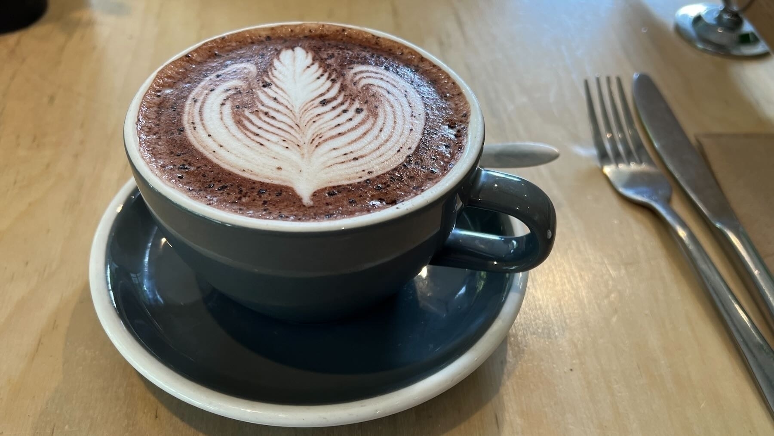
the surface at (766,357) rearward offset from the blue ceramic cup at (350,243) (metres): 0.042
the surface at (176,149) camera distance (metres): 0.217
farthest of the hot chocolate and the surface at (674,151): surface at (674,151)
